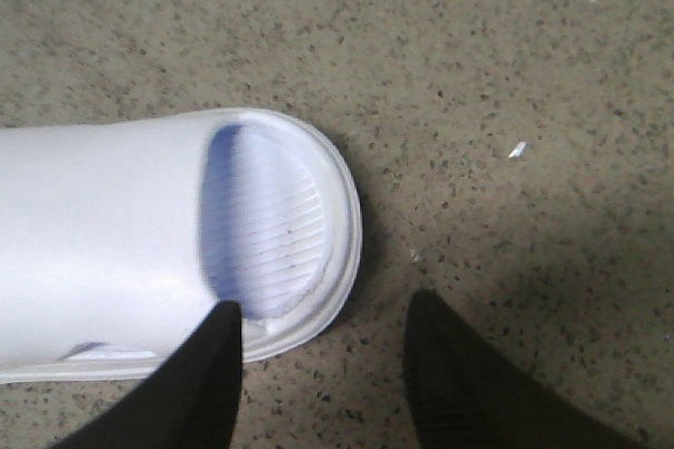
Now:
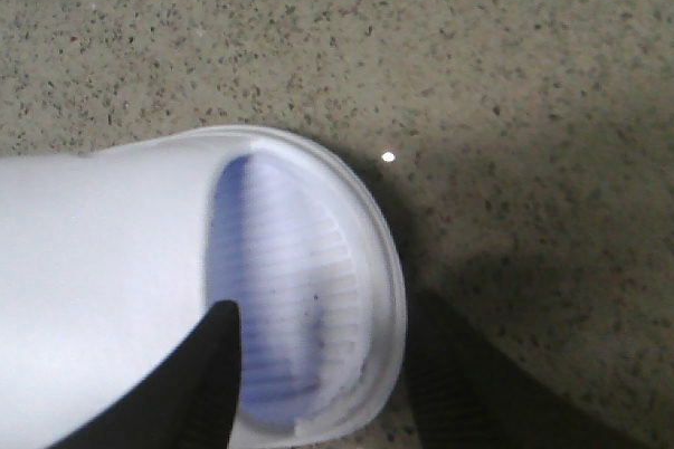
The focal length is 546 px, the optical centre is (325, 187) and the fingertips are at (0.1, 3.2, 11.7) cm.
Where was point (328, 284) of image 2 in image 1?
[299, 220]
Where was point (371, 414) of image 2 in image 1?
[331, 316]
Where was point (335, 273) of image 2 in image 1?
[306, 210]
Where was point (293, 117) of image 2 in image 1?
[276, 106]
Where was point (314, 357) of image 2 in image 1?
[285, 275]
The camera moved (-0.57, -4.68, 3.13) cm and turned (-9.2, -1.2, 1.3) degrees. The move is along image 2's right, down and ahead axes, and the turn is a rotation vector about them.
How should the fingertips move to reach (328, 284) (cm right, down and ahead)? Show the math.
Same point in image 1: (299, 220)
Lens distortion: small
Corrected for the turn = (299, 220) rotated by (9.2, 1.2, -1.3) degrees = (310, 133)
Disparity in y = 133 - 284 = -151 px
Pixels from centre = 133 - 187 = -54 px
Depth = (focal length · move down - pixels from centre · move ahead) / disparity = (546 · (-4.68) - (-54) · 3.13) / (-151) = (-2555.28 - (-169.02)) / (-151) = -2386.26 / (-151) = 15.8 cm
Right of the camera = (x - centre x) · depth / focal length = (328 - 325) · 15.8 / 546 = 0.1 cm
Down from the camera = (y - centre y) · depth / focal length = (284 - 187) · 15.8 / 546 = 2.8 cm
Offset = (right, down, depth) - fingertips = (0.1, 2.8, 15.8) - (0.1, 3.2, 11.7) = (0.0, -0.4, 4.1) cm
Between the fingers? no
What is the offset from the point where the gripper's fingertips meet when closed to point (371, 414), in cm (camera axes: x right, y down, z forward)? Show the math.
Same point in image 1: (331, 316)
Lens distortion: small
Corrected for the turn = (331, 316) rotated by (9.2, 1.2, -1.3) degrees = (344, 226)
Disparity in y = 226 - 414 = -188 px
Pixels from centre = 226 - 187 = 39 px
Depth = (focal length · move down - pixels from centre · move ahead) / disparity = (546 · (-4.68) - 39 · 3.13) / (-188) = (-2555.28 - 122.07) / (-188) = -2677.35 / (-188) = 14.2 cm
Right of the camera = (x - centre x) · depth / focal length = (371 - 325) · 14.2 / 546 = 1.2 cm
Down from the camera = (y - centre y) · depth / focal length = (414 - 187) · 14.2 / 546 = 5.9 cm
Offset = (right, down, depth) - fingertips = (1.2, 5.9, 14.2) - (0.1, 3.2, 11.7) = (1.1, 2.7, 2.5) cm
Between the fingers? no
